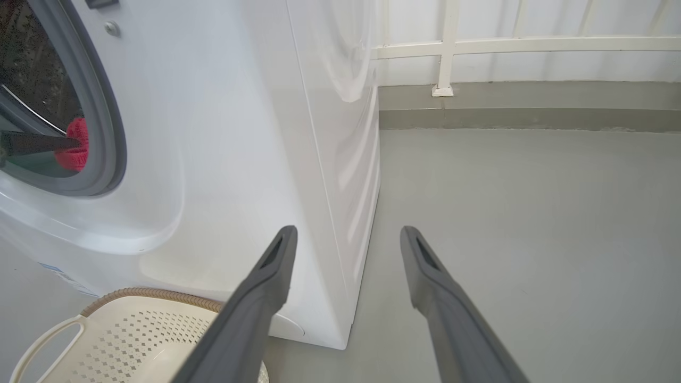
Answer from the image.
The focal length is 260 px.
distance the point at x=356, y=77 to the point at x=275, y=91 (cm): 21.6
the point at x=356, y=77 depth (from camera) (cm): 32.7
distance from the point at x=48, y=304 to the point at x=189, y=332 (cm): 44.7
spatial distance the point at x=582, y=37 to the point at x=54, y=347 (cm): 134.2
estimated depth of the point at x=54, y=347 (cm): 31.9
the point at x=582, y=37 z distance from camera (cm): 71.9
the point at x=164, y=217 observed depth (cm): 26.2
